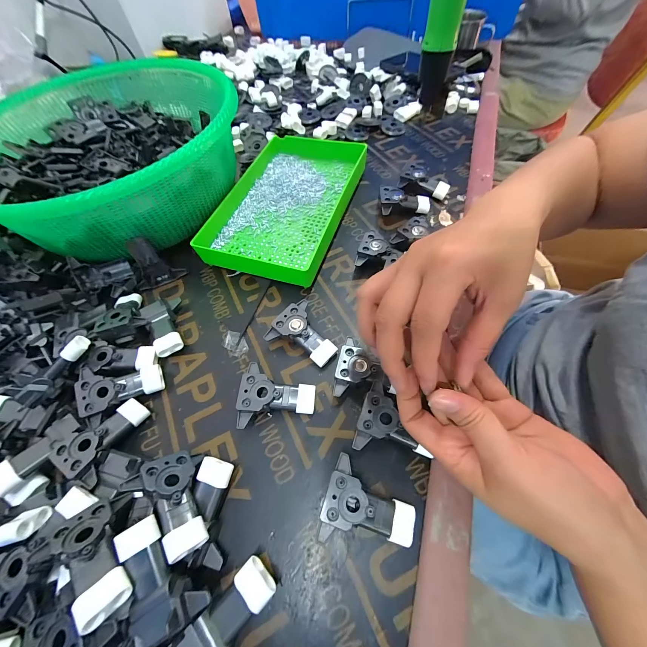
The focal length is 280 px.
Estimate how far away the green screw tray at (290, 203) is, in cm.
36.5
